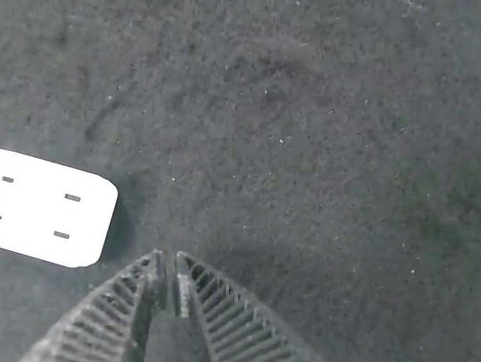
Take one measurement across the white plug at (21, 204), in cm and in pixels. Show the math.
True size ≈ 3.0 cm
Endpoints: (9, 249), (35, 158)
Size in the image = √((35 - 9)² + (249 - 158)²) = 95 px
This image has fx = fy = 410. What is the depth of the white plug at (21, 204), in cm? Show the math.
Distance = focal length · true size / size in the image = 410 · 3.0 / 95 = 12.9 cm
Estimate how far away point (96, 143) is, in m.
0.150
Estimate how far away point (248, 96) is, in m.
0.155
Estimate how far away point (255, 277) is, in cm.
14.8
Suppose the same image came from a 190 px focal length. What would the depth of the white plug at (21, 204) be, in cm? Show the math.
Distance = focal length · true size / size in the image = 190 · 3.0 / 95 = 6.0 cm
